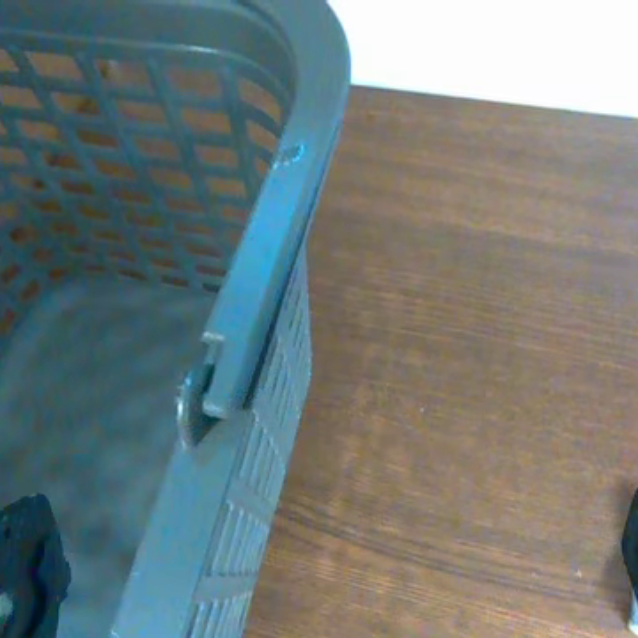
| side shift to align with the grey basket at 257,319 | 2.3 centimeters to the left |
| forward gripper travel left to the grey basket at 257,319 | 6.9 centimeters |
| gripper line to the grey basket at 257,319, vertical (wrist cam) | 0.4 centimeters up |
